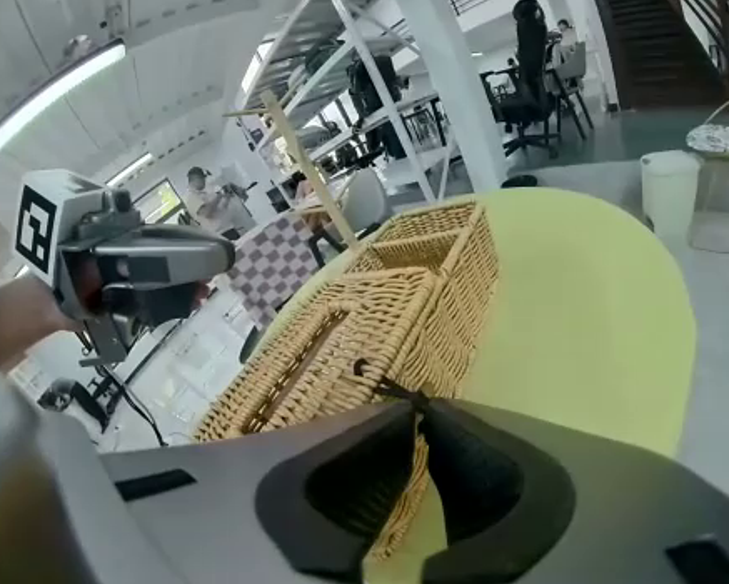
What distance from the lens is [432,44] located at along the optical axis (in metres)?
1.078

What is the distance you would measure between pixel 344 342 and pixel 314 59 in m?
2.064

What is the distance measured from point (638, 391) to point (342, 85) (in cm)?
251.1

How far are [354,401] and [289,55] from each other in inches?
98.20

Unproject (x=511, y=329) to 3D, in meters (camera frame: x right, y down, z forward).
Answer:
(0.133, 0.037, 0.205)

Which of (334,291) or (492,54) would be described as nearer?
(334,291)

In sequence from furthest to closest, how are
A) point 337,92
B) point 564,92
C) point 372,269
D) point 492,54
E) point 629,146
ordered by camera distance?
point 492,54 > point 337,92 > point 564,92 > point 629,146 > point 372,269

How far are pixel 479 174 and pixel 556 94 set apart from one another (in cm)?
97.2

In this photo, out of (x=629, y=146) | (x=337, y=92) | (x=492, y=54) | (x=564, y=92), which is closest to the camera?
(x=629, y=146)

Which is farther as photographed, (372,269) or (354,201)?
(354,201)

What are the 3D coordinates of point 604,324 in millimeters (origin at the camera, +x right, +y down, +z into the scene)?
(194, 32, 148)

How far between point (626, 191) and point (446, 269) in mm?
1805

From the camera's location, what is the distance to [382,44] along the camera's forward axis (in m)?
1.173

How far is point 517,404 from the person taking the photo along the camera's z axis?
0.511 ft

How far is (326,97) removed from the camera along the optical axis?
1920 millimetres

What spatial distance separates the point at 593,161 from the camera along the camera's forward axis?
3.403 feet

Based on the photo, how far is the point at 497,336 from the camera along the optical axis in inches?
8.22

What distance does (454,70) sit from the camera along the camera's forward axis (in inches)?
44.19

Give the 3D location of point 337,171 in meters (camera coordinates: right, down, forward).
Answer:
(-0.429, -1.700, 3.410)

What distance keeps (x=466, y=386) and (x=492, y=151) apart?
5.772 ft

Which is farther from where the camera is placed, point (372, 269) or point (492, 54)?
point (492, 54)

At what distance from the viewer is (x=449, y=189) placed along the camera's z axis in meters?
2.061

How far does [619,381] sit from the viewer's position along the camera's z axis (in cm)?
11.5
